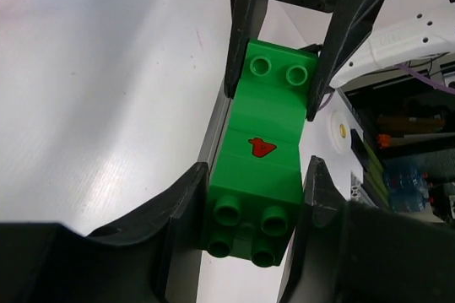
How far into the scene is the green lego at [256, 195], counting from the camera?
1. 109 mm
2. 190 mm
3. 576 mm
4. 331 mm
1
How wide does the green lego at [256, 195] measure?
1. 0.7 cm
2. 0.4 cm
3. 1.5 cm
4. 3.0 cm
4
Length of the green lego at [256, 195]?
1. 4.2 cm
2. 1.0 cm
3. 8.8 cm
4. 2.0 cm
3
